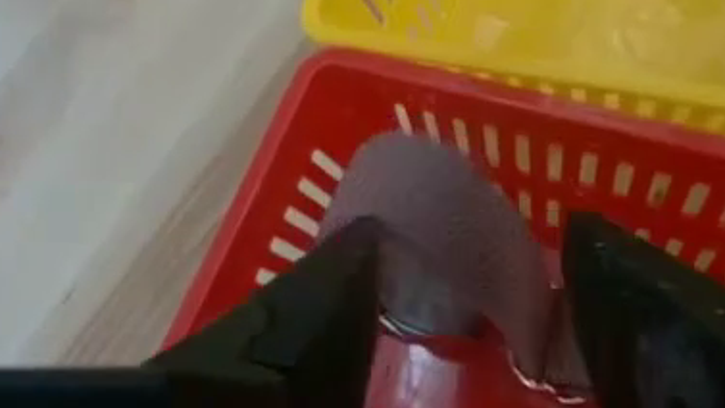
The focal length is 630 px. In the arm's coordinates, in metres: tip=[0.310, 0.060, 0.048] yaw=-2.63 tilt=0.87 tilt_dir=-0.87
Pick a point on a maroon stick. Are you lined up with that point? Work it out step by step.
Maroon stick: at (447, 243)
Where the gripper would land if it went straight down: (482, 249)
Offset right in the image ≈ -0.006 m
Offset up in the image ≈ 0.001 m
Image right, in the arm's axes = (cos(yaw), sin(yaw)) = (cos(-2.63), sin(-2.63)) = (-0.872, -0.490)
Image up, in the arm's axes = (-sin(yaw), cos(yaw)) = (0.490, -0.872)
Move = offset right × image right + offset up × image up = -0.006 × (-0.872, -0.490) + 0.001 × (0.490, -0.872) = (0.006, 0.002) m
New position = tip + move = (0.310, 0.060) + (0.006, 0.002) = (0.316, 0.062) m
Length of the move = √(0.006² + 0.002²) = 0.006 m
Lined up (within 0.02 m)? 0.006 < 0.02, so yes
